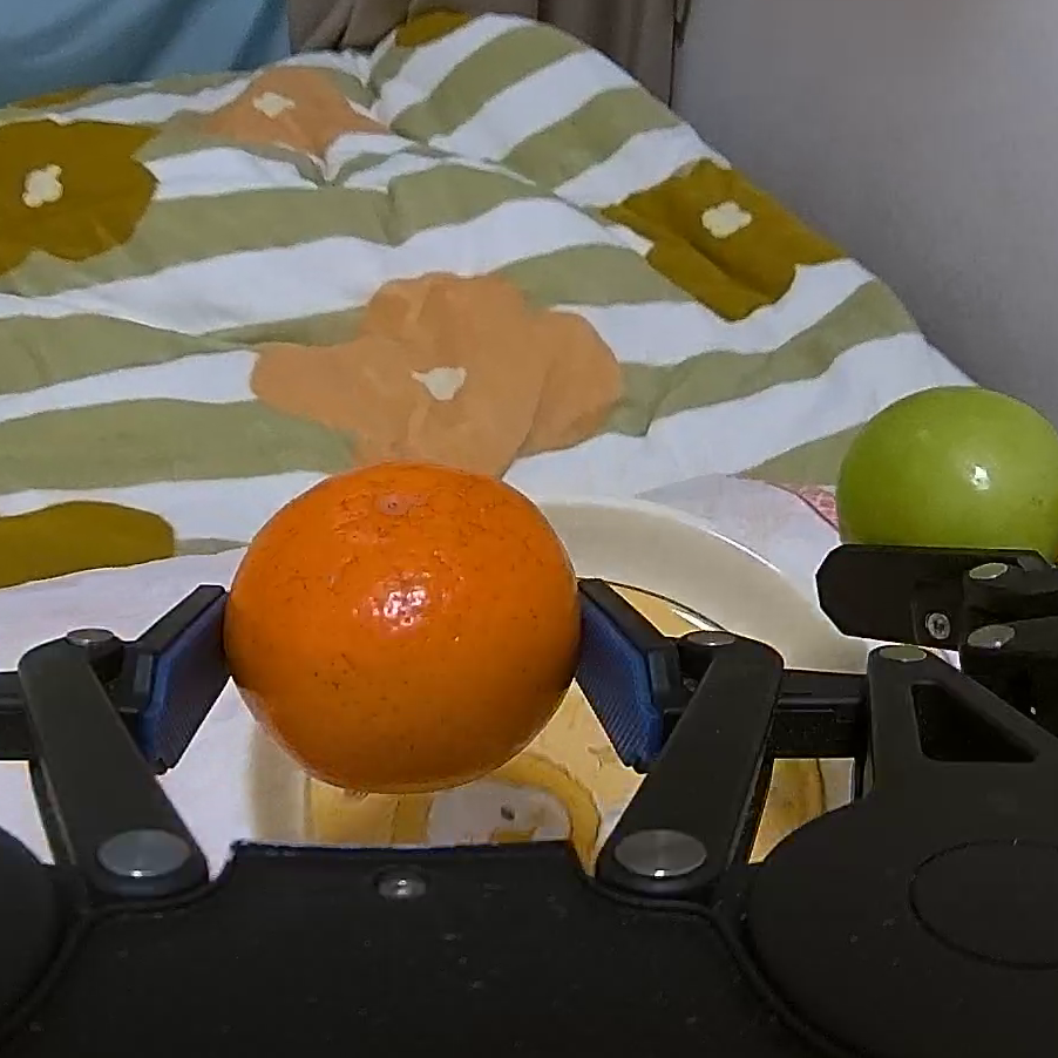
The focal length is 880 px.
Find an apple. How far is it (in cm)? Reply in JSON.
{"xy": [960, 469], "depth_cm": 14.2}
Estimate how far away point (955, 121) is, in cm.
81.5
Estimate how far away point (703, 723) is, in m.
0.083
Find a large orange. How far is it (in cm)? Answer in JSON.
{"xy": [400, 633], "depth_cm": 12.1}
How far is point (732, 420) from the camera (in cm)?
63.1
